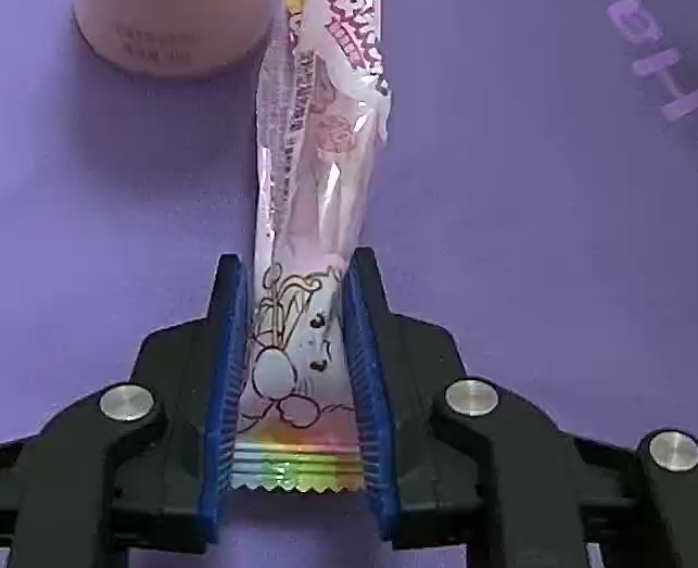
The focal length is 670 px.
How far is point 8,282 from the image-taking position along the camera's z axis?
0.129m

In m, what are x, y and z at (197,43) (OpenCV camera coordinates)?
(-0.035, -0.055, 0.144)

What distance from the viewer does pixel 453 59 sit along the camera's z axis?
17.5cm

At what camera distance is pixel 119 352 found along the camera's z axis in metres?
0.131

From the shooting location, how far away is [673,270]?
0.169 m

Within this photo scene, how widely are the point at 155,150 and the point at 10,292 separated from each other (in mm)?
47

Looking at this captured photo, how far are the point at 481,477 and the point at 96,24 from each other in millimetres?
130

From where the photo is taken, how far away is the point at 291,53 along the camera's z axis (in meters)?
0.130

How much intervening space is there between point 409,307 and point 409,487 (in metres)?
0.074

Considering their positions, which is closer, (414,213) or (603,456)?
(603,456)

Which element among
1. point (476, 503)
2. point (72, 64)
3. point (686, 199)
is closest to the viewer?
point (476, 503)

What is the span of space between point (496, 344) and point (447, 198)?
0.037m

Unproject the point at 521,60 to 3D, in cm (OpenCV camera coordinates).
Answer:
(5.1, -6.2, 18.0)

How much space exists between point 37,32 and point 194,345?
0.103 m

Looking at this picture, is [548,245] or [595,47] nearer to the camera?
[548,245]

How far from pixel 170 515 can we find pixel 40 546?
0.62 inches

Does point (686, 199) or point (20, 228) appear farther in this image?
point (686, 199)

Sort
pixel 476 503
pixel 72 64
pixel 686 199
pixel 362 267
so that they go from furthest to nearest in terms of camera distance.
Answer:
1. pixel 686 199
2. pixel 72 64
3. pixel 362 267
4. pixel 476 503

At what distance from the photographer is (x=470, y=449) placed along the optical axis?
8.2cm

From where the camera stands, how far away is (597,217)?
0.169 metres

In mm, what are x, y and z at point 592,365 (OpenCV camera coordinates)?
(59, 22, 155)

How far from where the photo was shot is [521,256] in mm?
160

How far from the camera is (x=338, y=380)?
0.119 metres
